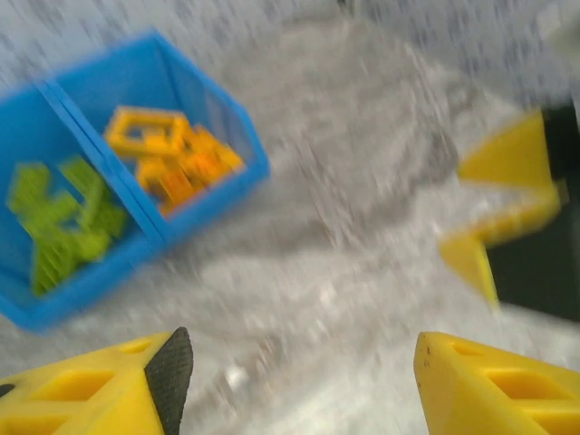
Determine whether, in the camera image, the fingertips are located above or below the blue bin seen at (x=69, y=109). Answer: below
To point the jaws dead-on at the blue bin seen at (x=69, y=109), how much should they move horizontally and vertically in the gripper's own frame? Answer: left: 257mm, up: 12mm
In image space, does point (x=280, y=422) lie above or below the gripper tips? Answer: below
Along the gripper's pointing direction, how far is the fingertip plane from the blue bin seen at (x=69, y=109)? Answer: 337mm
